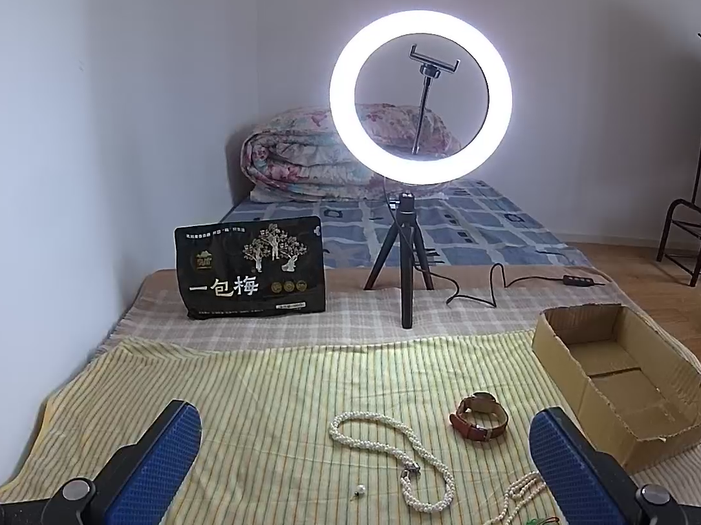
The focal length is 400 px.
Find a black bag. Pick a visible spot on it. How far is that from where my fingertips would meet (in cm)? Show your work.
Where the fingertips would meet: at (360, 398), depth ≈ 13.1 cm
Black bag: at (249, 268), depth ≈ 60.3 cm
Ahead = object depth − fingertip depth = 60.3 − 13.1 = 47.2 cm
Right of the fingertips ≈ -17.2 cm
Down from the fingertips ≈ -7.5 cm
Distance = √(ahead² + right² + down²) = √(47.2² + (-17.2)² + (-7.5)²) = 50.8 cm
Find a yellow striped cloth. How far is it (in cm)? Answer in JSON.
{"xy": [243, 403], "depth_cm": 44.4}
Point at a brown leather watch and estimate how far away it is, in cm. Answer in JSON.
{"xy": [479, 418], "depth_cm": 42.6}
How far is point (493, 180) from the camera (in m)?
1.79
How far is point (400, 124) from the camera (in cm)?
120.8
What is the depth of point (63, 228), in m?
0.44
